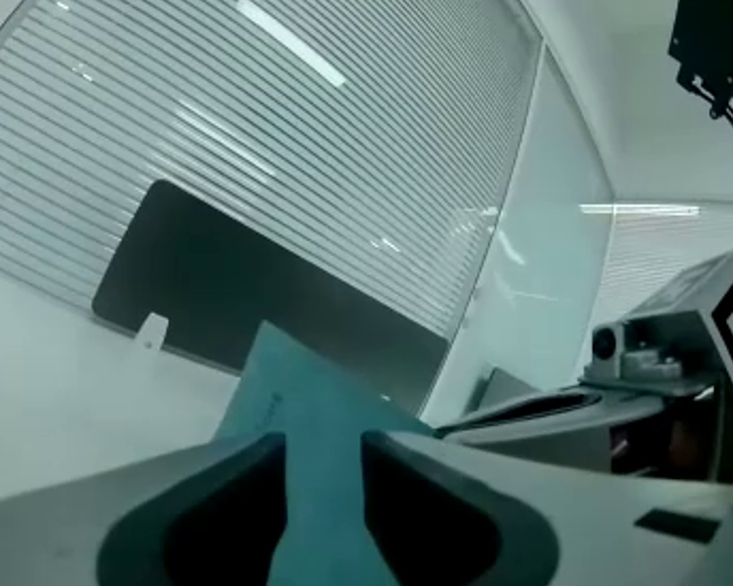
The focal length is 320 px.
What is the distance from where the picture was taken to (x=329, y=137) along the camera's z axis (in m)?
0.61

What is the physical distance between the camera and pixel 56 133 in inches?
12.60

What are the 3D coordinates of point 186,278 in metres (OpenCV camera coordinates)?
(-0.280, -0.021, 0.454)

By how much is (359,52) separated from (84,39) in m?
0.55

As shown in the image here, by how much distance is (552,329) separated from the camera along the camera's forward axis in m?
1.41

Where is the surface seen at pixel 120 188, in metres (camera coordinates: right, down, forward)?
(-0.381, -0.161, 0.398)

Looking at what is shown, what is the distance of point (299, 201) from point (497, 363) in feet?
3.01

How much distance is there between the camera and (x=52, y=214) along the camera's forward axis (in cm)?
34.1

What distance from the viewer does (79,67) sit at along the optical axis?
1.036 feet

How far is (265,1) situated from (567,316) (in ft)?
5.71

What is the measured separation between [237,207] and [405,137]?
44.6 cm

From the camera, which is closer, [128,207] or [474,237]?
[128,207]

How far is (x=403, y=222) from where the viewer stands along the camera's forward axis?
0.76 metres

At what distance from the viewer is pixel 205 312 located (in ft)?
1.58

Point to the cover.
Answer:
(329, 563)

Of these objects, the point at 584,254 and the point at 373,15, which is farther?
the point at 584,254

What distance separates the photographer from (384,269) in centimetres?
74.2

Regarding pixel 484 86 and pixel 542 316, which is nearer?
pixel 484 86
